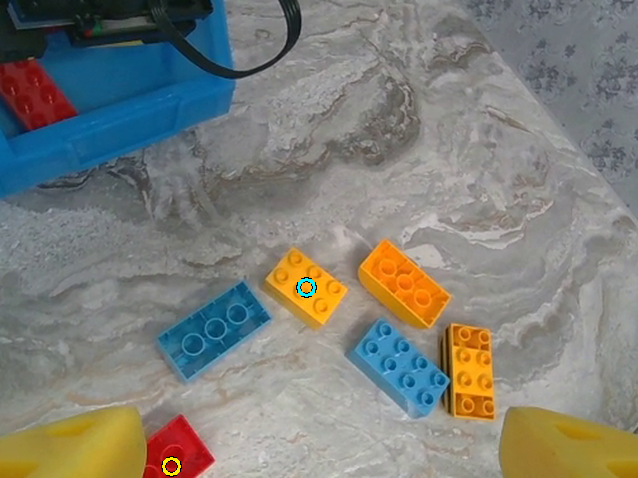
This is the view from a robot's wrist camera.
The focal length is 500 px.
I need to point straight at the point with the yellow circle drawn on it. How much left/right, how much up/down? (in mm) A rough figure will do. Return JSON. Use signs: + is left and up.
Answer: {"left_mm": 79, "up_mm": -145}
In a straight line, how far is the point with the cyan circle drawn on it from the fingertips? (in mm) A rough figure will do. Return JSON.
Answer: {"value_mm": 230}
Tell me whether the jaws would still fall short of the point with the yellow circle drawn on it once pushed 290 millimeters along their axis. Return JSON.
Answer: {"value": false}
